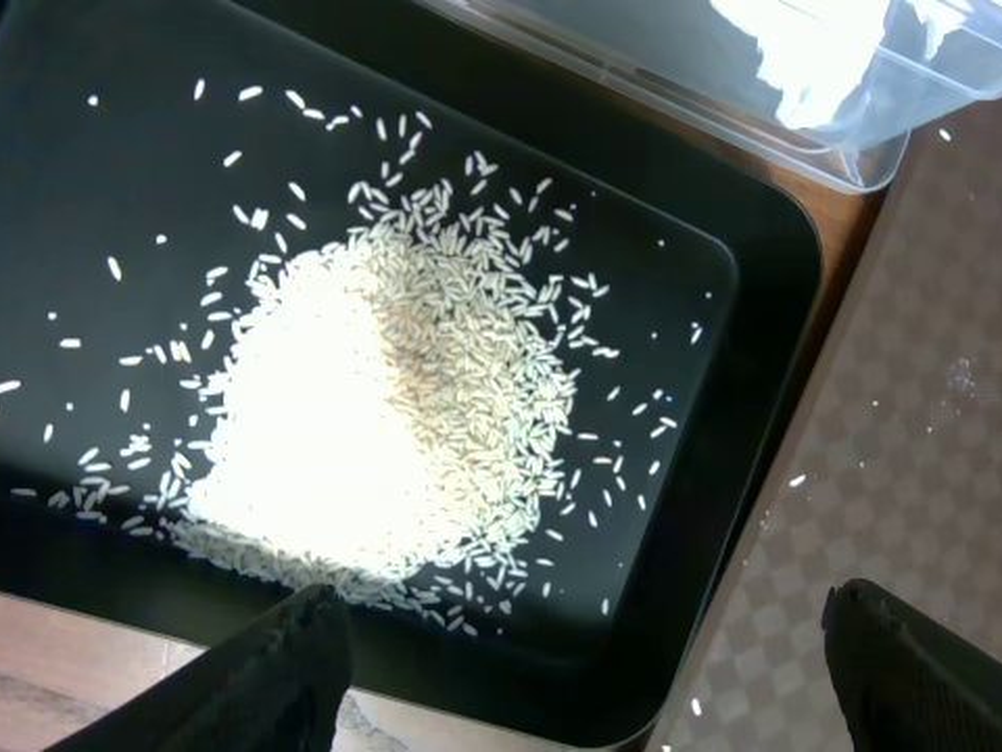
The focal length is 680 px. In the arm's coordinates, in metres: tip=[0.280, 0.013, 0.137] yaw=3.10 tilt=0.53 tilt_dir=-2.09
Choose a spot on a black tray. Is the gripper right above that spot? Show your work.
Black tray: at (566, 679)
Spot straight below the gripper: (469, 479)
Error right in the image ≈ 0.034 m
Error up in the image ≈ -0.072 m
Image right, in the arm's axes = (cos(yaw), sin(yaw)) = (cos(3.10), sin(3.10)) = (-0.999, 0.042)
Image up, in the arm's axes = (-sin(yaw), cos(yaw)) = (-0.042, -0.999)
Move = error right × image right + error up × image up = 0.034 × (-0.999, 0.042) + (-0.072) × (-0.042, -0.999) = (-0.031, 0.073) m
New position = tip + move = (0.280, 0.013) + (-0.031, 0.073) = (0.249, 0.086) m
Length of the move = √((-0.031)² + 0.073²) = 0.079 m
Lined up (within 0.02 m)? 0.079 ≥ 0.02, so no
